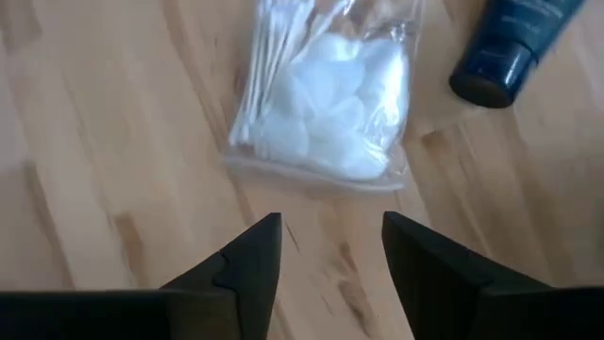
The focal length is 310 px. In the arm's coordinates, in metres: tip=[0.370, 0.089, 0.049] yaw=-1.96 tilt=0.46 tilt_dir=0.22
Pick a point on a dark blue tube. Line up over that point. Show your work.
Dark blue tube: at (514, 42)
Where the gripper would land: (356, 206)
Error right in the image ≈ 0.068 m
Error up in the image ≈ 0.072 m
Image right, in the arm's axes = (cos(yaw), sin(yaw)) = (cos(-1.96), sin(-1.96)) = (-0.379, -0.925)
Image up, in the arm's axes = (-sin(yaw), cos(yaw)) = (0.925, -0.379)
Move = error right × image right + error up × image up = 0.068 × (-0.379, -0.925) + 0.072 × (0.925, -0.379) = (0.041, -0.090) m
Target = tip + move = (0.370, 0.089) + (0.041, -0.090) = (0.411, -0.001) m
Length of the move = √(0.041² + (-0.090)²) = 0.099 m
Lined up to begin with (within 0.02 m)? 0.099 ≥ 0.02, so no
